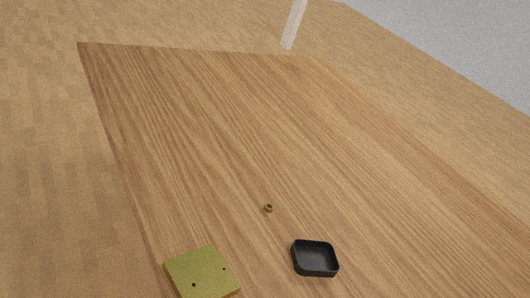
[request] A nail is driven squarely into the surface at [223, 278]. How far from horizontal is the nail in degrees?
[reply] 90 deg.
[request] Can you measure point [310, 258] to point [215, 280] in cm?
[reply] 21 cm.
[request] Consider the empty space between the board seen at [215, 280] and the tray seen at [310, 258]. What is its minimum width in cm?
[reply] 13 cm.
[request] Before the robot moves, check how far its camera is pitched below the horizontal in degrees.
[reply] 34 deg.
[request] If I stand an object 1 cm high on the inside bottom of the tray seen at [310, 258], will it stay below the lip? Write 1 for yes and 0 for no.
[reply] 1
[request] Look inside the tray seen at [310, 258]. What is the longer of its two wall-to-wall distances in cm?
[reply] 9 cm.
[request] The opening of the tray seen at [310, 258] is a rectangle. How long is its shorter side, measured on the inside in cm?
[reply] 7 cm.
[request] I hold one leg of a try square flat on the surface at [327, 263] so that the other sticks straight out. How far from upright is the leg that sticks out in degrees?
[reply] 1 deg.
